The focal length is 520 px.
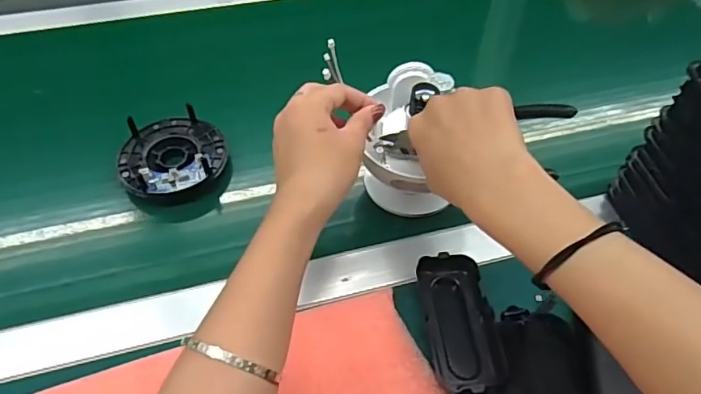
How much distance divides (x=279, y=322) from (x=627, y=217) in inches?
14.14

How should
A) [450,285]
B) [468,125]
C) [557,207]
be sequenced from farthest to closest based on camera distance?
1. [450,285]
2. [468,125]
3. [557,207]

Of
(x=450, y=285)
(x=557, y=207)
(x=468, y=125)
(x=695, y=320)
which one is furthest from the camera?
(x=450, y=285)

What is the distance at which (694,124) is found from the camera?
390mm

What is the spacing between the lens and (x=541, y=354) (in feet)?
1.218

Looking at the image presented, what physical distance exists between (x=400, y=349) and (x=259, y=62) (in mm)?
1141

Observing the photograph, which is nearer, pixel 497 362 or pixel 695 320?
pixel 695 320

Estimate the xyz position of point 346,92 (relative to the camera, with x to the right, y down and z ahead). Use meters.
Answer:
(-0.003, -0.080, 0.400)

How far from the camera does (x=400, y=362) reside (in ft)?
1.291

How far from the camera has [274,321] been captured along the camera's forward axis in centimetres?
29.2

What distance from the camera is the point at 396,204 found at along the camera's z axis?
1.633 ft

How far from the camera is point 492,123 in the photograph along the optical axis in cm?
33.8

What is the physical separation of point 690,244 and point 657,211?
0.039m

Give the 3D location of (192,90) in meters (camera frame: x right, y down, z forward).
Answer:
(-0.431, -0.290, 1.438)

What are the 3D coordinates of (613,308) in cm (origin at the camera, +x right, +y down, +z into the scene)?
(13.7, 5.8, 26.7)

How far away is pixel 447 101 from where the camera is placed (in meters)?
0.363

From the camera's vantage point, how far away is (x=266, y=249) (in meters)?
0.305

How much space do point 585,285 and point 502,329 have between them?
0.125 meters

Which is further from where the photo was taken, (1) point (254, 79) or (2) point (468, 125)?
(1) point (254, 79)

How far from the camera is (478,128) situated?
339 mm

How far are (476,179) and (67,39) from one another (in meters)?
1.424

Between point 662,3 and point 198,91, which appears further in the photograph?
point 198,91

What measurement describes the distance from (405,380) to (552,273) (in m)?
0.153
